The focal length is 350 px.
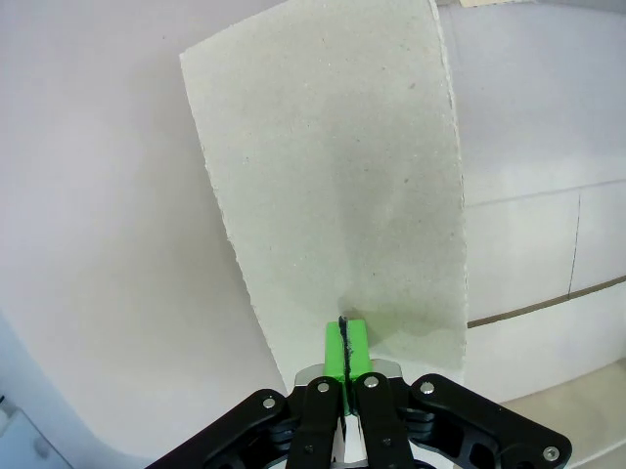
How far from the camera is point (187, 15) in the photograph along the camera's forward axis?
0.176 m

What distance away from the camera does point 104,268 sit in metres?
0.260

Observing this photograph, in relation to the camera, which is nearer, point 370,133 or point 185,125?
point 370,133

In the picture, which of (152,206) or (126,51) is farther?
(152,206)

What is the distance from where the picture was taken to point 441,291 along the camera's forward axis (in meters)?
0.128

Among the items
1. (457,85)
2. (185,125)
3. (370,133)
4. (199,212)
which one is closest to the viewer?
(370,133)

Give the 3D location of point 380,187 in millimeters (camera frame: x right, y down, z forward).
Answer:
(25, -18, 122)

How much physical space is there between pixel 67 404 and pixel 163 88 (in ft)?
1.457

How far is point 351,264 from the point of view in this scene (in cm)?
14.0

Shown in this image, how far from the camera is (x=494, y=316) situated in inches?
9.66

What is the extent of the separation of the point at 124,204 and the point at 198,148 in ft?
0.248

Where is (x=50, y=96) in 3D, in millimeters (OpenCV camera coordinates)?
(-198, -108, 202)

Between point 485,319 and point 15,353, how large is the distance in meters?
0.560

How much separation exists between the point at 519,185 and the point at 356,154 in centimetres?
14.5

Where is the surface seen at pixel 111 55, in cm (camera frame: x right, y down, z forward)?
(-13.3, -12.2, 18.8)

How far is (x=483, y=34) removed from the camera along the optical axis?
166mm

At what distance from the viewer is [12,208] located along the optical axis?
247 millimetres

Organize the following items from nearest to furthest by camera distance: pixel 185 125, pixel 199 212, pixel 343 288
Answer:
pixel 343 288 → pixel 185 125 → pixel 199 212

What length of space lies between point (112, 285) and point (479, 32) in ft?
1.073

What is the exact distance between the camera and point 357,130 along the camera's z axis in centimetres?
11.8

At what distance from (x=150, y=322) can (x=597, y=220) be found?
0.372 metres

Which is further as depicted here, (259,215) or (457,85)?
(457,85)

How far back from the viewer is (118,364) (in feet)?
1.020
